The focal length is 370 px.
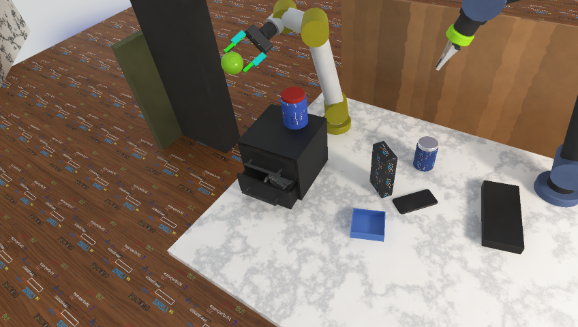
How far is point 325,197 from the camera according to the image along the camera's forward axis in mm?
1337

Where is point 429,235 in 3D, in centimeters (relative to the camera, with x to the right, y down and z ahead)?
(44.7, 23.0, 118.7)

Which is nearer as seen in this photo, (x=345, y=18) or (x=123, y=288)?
(x=345, y=18)

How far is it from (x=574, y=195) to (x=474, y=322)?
574mm

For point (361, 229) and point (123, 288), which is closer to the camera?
point (361, 229)

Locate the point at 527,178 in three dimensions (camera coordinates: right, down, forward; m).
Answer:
(0.842, 0.052, 1.311)

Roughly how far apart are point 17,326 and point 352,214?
195.2 centimetres

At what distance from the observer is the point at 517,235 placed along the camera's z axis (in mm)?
1120

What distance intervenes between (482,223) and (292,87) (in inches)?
29.76

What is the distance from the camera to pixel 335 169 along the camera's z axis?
1.43 meters

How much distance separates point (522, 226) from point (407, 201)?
0.34 m

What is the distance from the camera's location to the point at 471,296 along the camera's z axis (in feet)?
3.41

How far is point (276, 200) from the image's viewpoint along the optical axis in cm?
127.6

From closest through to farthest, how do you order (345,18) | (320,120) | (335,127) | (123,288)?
(320,120) < (335,127) < (345,18) < (123,288)

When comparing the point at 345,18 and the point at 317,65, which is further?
the point at 345,18

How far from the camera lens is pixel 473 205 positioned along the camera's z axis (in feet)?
4.11

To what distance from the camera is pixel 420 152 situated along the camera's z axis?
4.334ft

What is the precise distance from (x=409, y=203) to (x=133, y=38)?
1987mm

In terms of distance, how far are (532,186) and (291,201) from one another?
835 mm

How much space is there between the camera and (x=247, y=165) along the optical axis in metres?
1.27

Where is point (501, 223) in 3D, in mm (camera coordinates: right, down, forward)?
(659, 185, 1155)

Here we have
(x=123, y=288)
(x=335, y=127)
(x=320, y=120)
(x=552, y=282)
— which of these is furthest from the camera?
(x=123, y=288)

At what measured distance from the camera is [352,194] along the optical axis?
133.4cm
